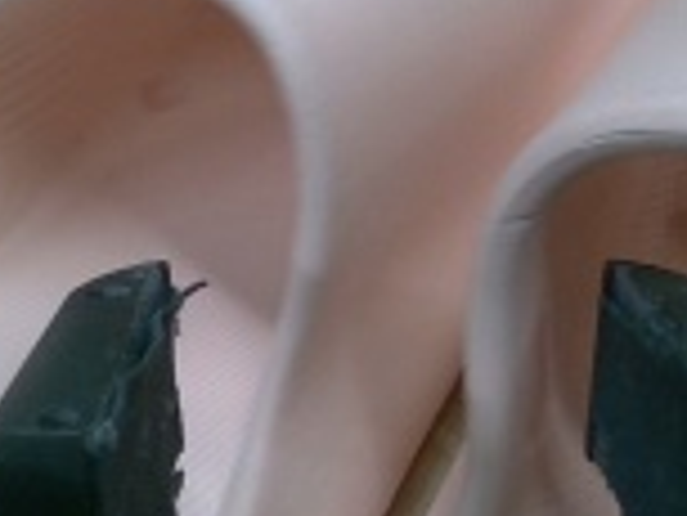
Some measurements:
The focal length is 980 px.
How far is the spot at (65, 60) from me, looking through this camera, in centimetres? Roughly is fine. About 17 cm
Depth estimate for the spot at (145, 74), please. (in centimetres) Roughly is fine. About 19 cm
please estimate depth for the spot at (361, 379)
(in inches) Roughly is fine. About 6 in
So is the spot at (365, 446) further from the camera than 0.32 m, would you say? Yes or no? No
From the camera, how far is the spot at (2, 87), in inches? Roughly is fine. About 6 in
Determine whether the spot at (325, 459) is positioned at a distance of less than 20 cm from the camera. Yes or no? Yes
